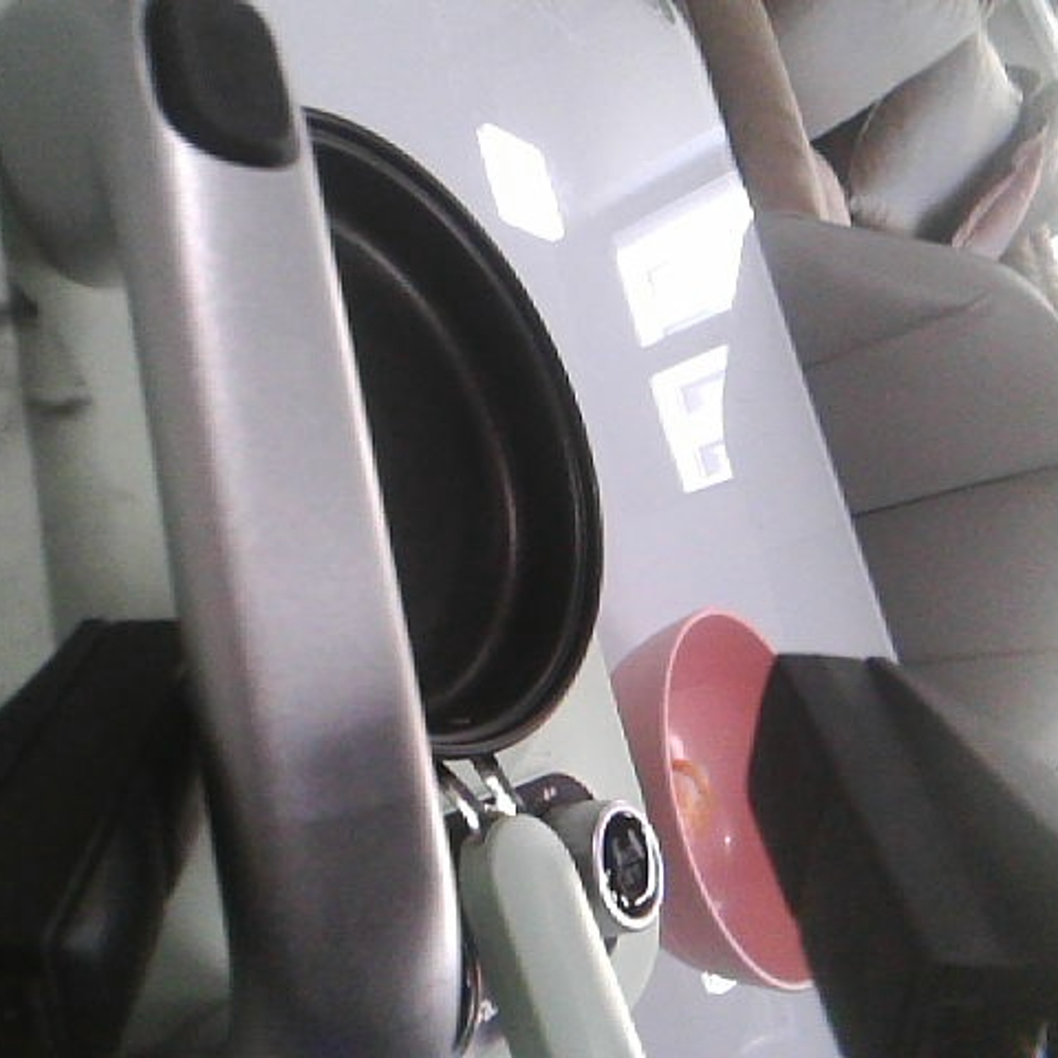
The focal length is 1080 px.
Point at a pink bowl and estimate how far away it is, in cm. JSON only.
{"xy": [688, 688], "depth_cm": 42.1}
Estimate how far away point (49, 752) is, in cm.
8.6
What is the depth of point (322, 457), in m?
0.097
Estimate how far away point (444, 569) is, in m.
0.271
